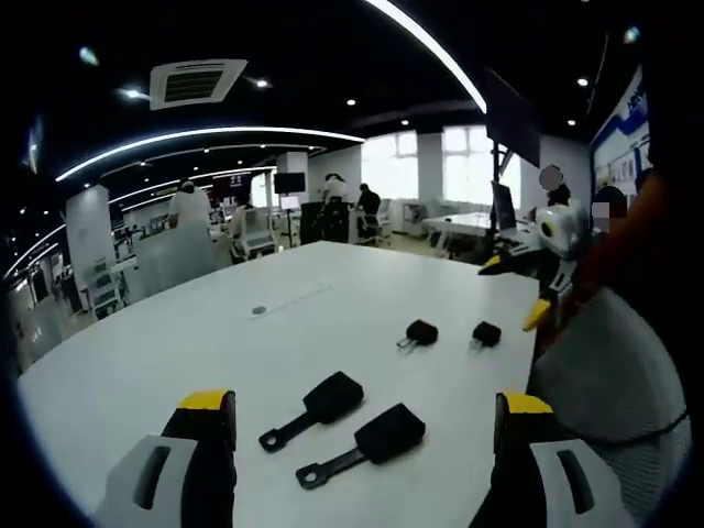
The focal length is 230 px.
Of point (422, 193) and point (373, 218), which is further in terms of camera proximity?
point (422, 193)

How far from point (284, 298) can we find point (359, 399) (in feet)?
1.33

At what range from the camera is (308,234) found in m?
2.83

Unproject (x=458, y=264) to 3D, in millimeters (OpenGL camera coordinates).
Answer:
(355, 63, -828)

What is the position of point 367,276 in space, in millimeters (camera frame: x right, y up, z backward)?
(13, 15, -749)

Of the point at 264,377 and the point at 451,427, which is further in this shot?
the point at 264,377

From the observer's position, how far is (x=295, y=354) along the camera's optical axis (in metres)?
0.39

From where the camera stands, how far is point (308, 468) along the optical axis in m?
0.19

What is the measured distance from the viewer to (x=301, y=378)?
13.31 inches

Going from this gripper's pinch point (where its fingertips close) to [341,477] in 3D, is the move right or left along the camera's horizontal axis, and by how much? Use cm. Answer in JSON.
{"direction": "left", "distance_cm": 2.8}

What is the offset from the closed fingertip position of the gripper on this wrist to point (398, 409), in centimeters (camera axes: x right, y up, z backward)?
(3.8, -9.4, -12.9)

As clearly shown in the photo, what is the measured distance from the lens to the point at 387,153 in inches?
189.48

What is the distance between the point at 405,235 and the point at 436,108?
2.69 metres

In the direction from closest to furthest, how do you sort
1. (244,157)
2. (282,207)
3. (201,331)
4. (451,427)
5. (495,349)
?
(451,427)
(495,349)
(201,331)
(282,207)
(244,157)

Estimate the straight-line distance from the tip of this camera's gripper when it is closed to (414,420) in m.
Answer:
0.16

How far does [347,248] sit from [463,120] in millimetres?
4344

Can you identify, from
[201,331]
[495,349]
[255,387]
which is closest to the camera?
[255,387]

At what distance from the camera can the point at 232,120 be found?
117.08 inches

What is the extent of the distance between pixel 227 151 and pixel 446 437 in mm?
6677

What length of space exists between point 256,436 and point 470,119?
5.13 meters

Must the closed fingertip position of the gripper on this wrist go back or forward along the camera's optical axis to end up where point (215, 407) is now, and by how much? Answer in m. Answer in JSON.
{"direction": "back", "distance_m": 0.046}

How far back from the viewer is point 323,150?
5.78 meters

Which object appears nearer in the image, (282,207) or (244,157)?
(282,207)

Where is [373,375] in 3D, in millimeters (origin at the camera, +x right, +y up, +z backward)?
(15, -148, -344)

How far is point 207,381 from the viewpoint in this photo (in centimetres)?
31.2

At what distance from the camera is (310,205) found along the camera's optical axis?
2859 mm

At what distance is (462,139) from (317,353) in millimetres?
4865
